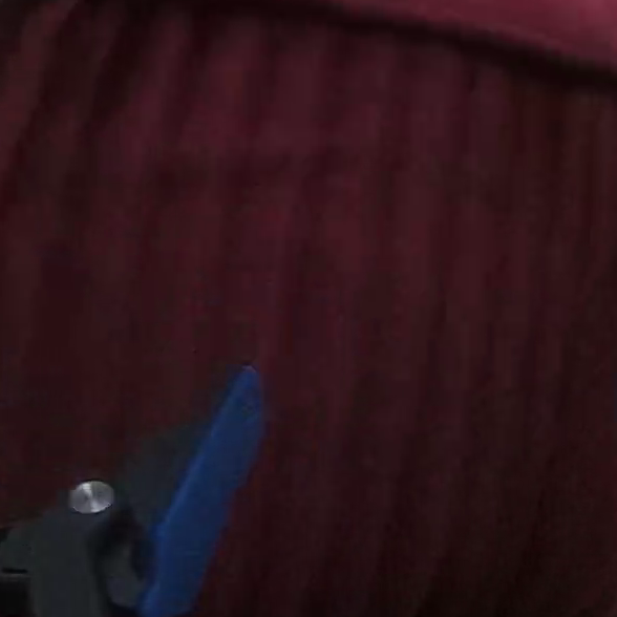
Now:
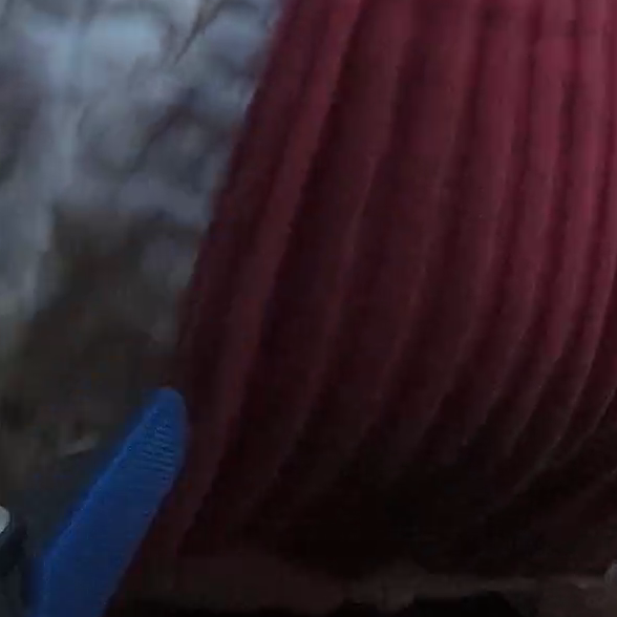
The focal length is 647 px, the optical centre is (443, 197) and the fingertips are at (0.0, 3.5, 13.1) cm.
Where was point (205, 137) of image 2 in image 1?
out of view
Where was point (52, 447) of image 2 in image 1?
out of view
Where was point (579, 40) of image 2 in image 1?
[298, 162]
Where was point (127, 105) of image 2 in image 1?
out of view
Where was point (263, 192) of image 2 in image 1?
out of view
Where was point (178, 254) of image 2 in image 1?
out of view
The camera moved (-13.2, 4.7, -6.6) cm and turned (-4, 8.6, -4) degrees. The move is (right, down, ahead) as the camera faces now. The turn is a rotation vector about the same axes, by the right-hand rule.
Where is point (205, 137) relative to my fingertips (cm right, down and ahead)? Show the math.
In image 1: out of view, so can't triangulate
Depth ~ 18.0 cm
Right of the camera ~ -7.0 cm
Down from the camera ~ -1.7 cm
From the fingertips = (right, down, depth) - fingertips = (-7.0, -1.7, 18.0) - (0.0, 3.5, 13.1) = (-7.0, -5.2, 4.9) cm
Between the fingers? no
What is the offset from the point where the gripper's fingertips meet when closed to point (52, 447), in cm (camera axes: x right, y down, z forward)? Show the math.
In image 1: out of view, so can't triangulate
Depth ~ 16.2 cm
Right of the camera ~ -12.1 cm
Down from the camera ~ 7.7 cm
From the fingertips = (right, down, depth) - fingertips = (-12.1, 7.7, 16.2) - (0.0, 3.5, 13.1) = (-12.1, 4.2, 3.1) cm
Between the fingers? no
